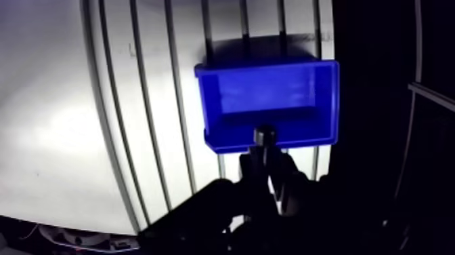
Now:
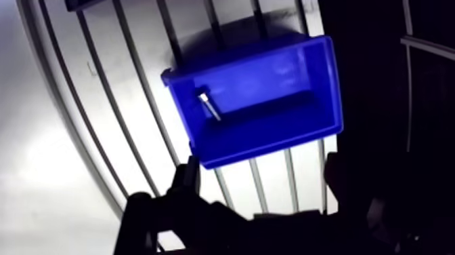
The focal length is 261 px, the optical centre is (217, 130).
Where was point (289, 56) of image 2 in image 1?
[302, 73]
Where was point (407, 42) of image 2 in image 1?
[414, 88]
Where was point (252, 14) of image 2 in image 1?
[277, 33]
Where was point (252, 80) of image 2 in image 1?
[266, 88]
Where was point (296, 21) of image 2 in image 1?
[313, 46]
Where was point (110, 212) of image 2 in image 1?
[114, 183]
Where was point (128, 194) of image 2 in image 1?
[136, 169]
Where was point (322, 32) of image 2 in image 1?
[333, 58]
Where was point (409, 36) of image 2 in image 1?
[416, 84]
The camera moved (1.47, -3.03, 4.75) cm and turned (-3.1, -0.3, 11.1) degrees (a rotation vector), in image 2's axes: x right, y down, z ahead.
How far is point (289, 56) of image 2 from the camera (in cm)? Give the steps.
In image 1: (302, 73)
Lens distortion: too large to triangulate
Depth ≈ 28.9 cm
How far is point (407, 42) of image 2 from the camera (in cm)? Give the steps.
In image 1: (414, 88)
Lens distortion: too large to triangulate
Depth ≈ 111.8 cm
